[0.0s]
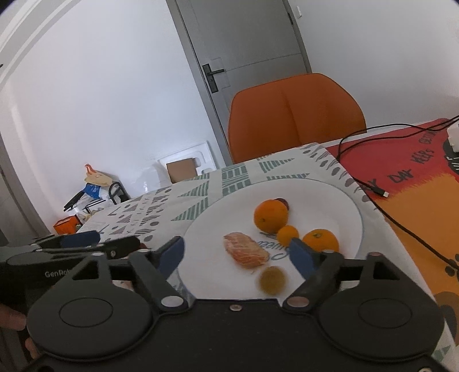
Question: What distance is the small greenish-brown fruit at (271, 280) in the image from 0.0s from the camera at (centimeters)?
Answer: ~20.1 cm

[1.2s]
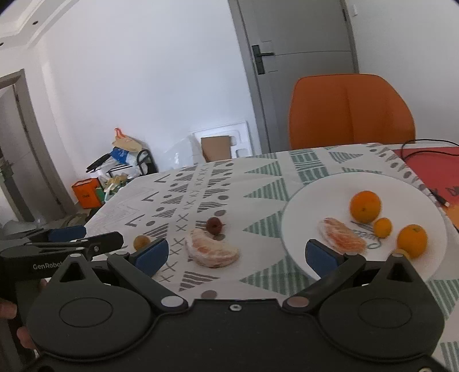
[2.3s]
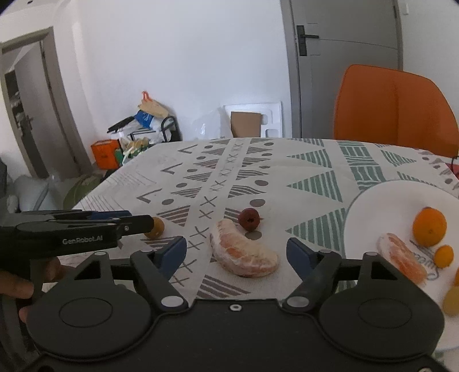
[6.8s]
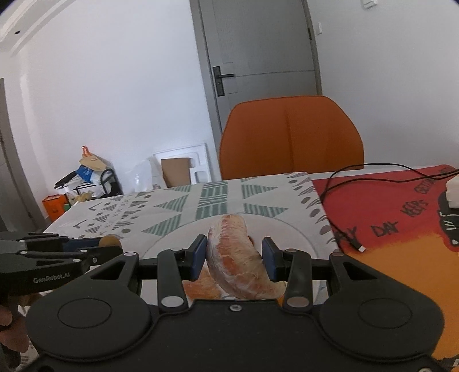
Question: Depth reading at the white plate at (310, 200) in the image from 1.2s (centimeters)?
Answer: ~27.1 cm

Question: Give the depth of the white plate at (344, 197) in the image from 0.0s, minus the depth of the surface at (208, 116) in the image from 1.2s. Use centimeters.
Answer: -143.1 cm

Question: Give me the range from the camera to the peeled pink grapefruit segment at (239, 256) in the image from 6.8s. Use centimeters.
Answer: ~11.7 cm

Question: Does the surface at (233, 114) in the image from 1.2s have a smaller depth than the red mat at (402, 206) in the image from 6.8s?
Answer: no

